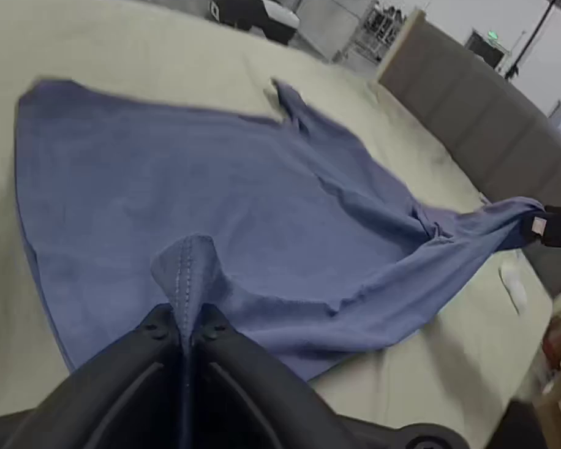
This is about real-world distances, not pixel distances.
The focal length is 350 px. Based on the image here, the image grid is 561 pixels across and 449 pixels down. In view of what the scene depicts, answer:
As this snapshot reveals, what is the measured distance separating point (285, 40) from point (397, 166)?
7.221 feet

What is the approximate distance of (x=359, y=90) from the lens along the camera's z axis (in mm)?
1139

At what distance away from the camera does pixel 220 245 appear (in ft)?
1.070

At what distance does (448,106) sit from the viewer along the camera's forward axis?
46.04 inches

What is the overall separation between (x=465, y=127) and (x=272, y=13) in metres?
1.837

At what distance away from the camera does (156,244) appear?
28.8 centimetres

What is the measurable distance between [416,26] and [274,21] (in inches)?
57.33

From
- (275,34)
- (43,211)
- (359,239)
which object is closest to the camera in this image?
(43,211)

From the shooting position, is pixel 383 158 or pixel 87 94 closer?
pixel 87 94

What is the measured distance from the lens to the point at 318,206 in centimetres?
49.1

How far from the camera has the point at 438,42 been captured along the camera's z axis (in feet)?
3.815

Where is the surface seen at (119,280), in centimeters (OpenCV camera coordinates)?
(-12.8, 4.9, 26.2)

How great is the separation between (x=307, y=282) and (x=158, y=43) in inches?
21.77

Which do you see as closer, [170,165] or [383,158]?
[170,165]

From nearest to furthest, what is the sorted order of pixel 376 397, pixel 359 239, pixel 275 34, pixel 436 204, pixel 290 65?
1. pixel 376 397
2. pixel 359 239
3. pixel 436 204
4. pixel 290 65
5. pixel 275 34

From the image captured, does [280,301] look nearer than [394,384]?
Yes

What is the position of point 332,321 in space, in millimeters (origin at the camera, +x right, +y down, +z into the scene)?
(55, 98, 350)

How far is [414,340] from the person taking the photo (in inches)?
17.08

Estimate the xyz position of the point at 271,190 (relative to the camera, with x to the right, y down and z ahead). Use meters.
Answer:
(-0.012, -0.044, 0.456)

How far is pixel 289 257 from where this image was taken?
0.383 m

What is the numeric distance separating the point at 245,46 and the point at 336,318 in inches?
30.98

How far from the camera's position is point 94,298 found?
240mm

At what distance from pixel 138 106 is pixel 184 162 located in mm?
117
